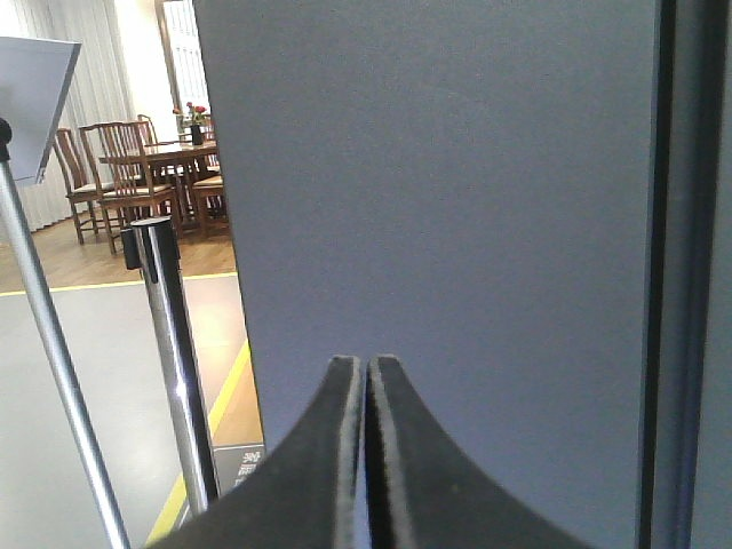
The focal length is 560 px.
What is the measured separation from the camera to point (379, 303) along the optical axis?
1.728ft

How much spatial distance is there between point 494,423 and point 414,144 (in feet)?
0.931

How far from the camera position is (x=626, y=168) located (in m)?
0.479

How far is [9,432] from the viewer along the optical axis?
2063 mm

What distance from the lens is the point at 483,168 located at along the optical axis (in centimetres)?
48.9

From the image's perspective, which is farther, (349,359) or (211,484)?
(211,484)

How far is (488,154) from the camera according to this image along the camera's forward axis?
486mm

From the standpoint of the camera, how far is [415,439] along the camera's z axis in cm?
8.3

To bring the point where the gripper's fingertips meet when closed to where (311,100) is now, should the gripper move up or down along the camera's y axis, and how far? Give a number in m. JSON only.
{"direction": "up", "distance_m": 0.163}

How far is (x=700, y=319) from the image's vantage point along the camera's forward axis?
1.676 feet

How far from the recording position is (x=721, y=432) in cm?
54.3

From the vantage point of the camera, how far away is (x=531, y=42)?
1.500 feet

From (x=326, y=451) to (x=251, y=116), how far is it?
0.437 m

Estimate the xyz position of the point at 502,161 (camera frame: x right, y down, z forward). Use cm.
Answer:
(11.8, -8.2, 48.7)

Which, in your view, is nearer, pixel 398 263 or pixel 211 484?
pixel 398 263

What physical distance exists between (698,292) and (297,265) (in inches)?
14.04

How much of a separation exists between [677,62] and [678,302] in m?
0.207

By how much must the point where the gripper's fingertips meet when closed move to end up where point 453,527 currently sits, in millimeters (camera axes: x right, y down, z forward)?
(9, -1, -59)

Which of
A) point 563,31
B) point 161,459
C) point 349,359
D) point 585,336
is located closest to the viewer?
point 349,359

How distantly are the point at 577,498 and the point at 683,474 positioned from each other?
103 mm

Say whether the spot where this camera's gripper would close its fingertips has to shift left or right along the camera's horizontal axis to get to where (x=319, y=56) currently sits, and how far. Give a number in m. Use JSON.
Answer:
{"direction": "left", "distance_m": 0.038}

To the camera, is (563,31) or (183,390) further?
(183,390)

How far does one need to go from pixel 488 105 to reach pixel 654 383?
0.997 feet

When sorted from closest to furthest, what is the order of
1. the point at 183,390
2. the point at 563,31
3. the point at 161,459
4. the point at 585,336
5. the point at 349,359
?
1. the point at 349,359
2. the point at 563,31
3. the point at 585,336
4. the point at 183,390
5. the point at 161,459

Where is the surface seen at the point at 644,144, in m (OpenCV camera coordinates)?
(0.231, -0.093, 0.471)

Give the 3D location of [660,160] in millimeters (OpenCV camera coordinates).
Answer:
(245, -80, 473)

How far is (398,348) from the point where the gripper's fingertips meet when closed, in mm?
423
